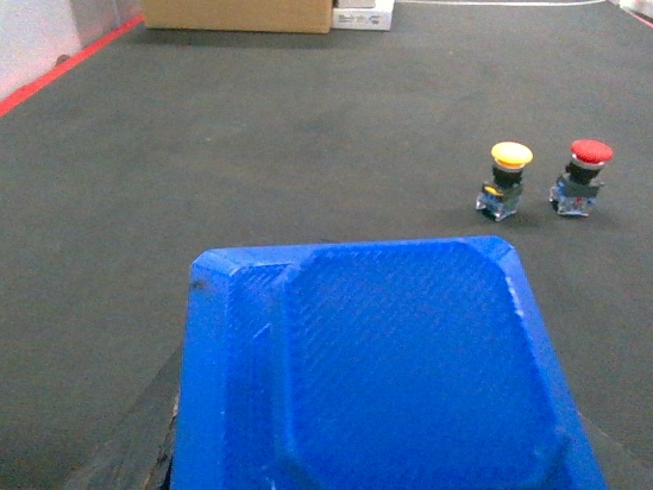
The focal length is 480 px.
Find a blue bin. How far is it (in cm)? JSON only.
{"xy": [388, 369], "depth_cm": 6.2}
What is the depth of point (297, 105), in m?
0.805
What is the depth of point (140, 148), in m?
0.692
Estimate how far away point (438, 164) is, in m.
0.631
